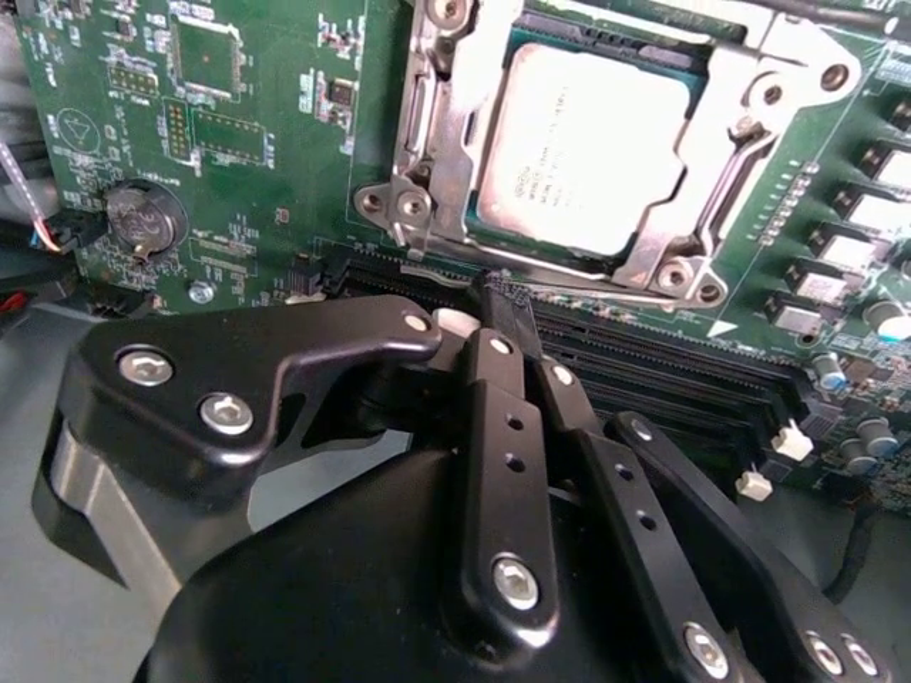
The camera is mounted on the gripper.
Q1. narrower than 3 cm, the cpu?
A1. No.

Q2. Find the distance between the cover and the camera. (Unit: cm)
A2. 13.2 cm.

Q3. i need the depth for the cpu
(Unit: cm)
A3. 12.6 cm.

